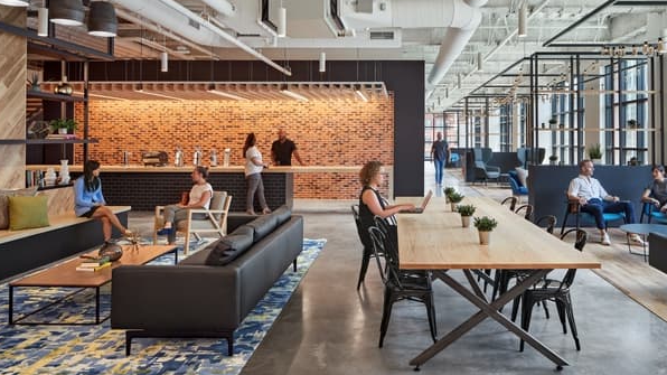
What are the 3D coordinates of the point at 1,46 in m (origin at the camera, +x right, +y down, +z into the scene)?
(-4.03, -1.71, 6.90)

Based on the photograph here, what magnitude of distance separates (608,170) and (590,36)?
4.99 m

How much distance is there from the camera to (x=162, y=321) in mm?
4066

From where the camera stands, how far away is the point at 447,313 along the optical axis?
16.8ft

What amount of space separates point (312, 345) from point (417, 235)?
115 cm

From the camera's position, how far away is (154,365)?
3.91 metres

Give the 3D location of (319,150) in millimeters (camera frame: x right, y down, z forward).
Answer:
(-363, -960, 14922)

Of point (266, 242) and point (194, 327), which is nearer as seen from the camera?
point (194, 327)

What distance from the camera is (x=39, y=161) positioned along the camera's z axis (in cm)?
1440

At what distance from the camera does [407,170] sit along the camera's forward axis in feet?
46.1

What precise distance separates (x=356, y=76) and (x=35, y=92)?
783 cm

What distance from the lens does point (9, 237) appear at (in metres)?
6.22

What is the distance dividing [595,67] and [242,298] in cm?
1446

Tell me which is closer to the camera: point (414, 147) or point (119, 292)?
point (119, 292)

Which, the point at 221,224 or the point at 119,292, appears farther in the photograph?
the point at 221,224

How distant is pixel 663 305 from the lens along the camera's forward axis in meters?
5.48

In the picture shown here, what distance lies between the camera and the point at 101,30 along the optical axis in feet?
16.7

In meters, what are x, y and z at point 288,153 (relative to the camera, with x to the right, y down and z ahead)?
(-1.00, -0.74, 12.70)

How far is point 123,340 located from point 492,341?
278 cm

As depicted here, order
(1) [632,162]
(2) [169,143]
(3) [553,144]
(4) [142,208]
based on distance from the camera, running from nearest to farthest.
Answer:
(1) [632,162] < (4) [142,208] < (2) [169,143] < (3) [553,144]

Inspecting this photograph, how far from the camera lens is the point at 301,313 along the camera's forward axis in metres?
5.12

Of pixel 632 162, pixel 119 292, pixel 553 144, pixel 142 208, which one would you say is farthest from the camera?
pixel 553 144

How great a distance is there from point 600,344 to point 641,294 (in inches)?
71.2
